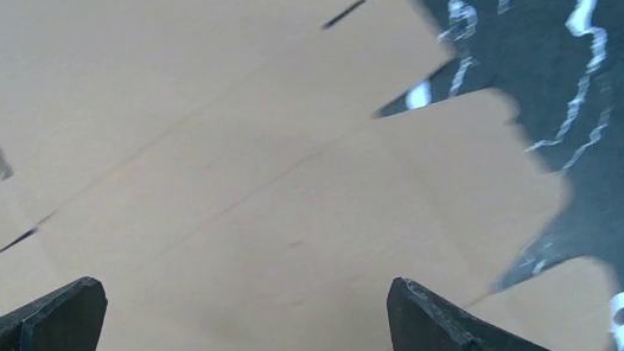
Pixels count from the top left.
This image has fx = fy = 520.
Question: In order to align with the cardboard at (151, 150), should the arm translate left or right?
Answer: Left.

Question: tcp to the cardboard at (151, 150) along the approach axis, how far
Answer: 4.4 inches.

